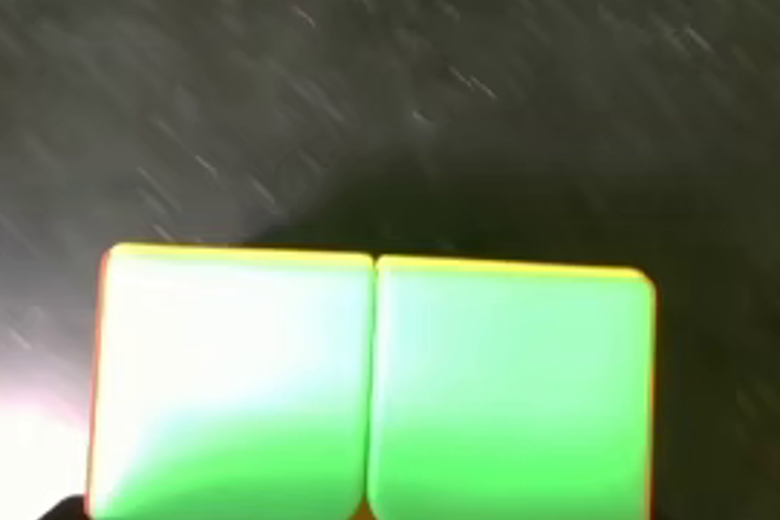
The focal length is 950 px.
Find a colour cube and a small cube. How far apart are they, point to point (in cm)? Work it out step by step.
Colour cube: at (371, 486), depth ≈ 8.5 cm
Small cube: at (235, 327), depth ≈ 8.7 cm
Difference in the image plane ≈ 1.9 cm
Depth difference = 8.7 - 8.5 = 0.2 cm
Straight-line distance = sqrt(difference in the image plane^2 + depth difference^2) = sqrt(1.9^2 + 0.2^2) = 1.9 cm
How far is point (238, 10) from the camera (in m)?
0.141
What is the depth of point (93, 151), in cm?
14.1
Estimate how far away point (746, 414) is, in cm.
13.6
